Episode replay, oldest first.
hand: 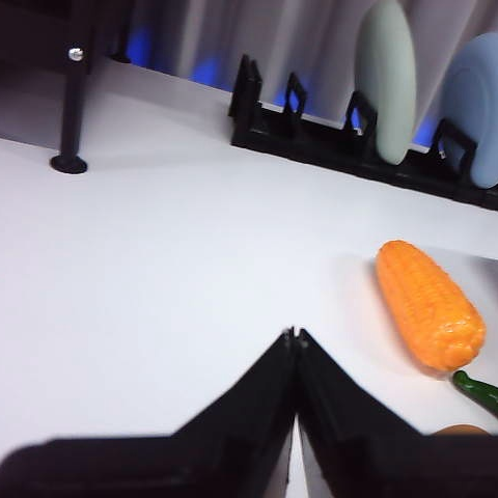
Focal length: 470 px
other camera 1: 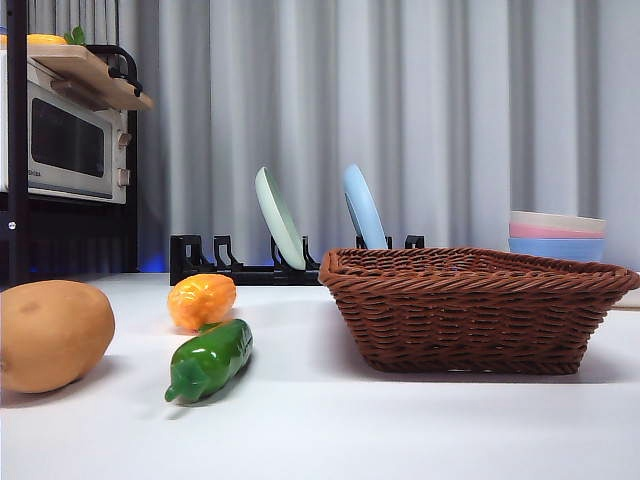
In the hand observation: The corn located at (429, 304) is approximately 53 millimeters in width.
